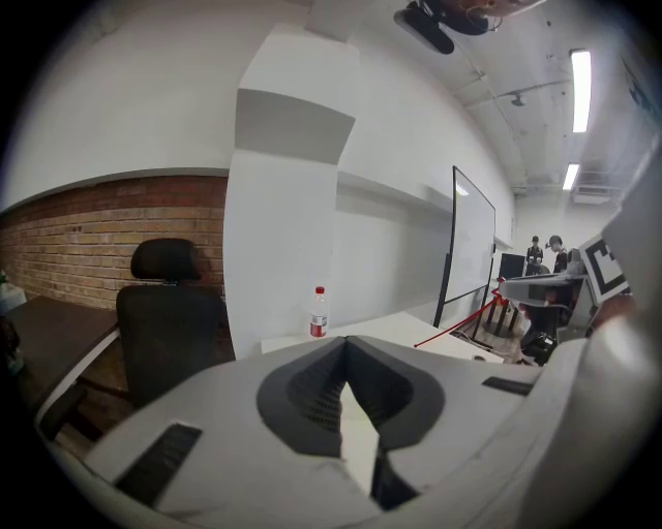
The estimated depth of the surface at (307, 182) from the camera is 0.55 m.
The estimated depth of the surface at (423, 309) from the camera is 1.31 m.
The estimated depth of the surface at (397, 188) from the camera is 0.77 m.
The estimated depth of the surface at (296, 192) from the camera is 0.53 m.
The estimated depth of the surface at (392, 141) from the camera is 0.72 m.
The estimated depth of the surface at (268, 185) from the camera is 0.49 m.
